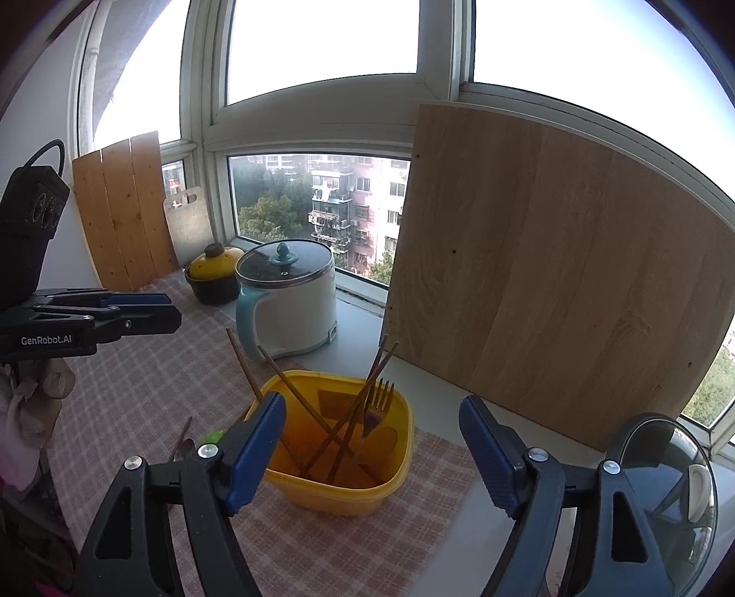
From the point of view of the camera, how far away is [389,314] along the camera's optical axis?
47.4 centimetres

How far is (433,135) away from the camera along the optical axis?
0.319 meters

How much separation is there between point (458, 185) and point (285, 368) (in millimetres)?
385

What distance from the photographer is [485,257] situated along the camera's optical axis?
34.9 cm

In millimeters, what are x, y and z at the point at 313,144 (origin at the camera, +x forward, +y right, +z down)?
(486, -114, -353)

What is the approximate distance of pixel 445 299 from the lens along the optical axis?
0.406 m

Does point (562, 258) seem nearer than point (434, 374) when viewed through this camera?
Yes

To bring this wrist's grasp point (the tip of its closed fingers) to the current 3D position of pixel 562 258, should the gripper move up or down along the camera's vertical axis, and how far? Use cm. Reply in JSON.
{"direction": "up", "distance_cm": 11.2}

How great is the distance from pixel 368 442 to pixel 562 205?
0.360m

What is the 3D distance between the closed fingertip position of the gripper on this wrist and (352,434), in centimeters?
17.3

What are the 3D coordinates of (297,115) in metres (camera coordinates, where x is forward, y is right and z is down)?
(0.442, -0.145, -0.406)

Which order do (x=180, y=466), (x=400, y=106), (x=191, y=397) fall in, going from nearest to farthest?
(x=180, y=466), (x=400, y=106), (x=191, y=397)

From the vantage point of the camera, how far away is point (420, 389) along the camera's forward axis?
1.443 ft

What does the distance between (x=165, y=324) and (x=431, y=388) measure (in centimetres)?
38.8

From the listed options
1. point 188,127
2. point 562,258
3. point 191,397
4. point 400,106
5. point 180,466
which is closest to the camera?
point 180,466

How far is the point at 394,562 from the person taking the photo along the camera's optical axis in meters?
0.226

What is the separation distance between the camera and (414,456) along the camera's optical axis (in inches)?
13.46

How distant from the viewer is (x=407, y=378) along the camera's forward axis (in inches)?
18.10

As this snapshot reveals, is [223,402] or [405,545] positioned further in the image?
[223,402]

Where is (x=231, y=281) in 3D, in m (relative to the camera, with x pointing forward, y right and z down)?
(0.570, -0.307, -0.084)

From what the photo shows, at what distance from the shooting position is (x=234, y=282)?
0.579 m

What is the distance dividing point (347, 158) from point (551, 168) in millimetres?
400

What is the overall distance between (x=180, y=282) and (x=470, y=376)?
763mm

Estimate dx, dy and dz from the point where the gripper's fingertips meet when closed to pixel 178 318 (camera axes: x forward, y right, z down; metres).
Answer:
(0.036, -0.135, -0.037)

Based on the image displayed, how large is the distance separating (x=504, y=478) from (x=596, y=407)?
1.302ft

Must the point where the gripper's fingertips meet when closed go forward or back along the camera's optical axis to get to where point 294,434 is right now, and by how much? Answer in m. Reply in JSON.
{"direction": "forward", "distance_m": 0.165}

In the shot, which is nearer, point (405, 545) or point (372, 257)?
point (405, 545)
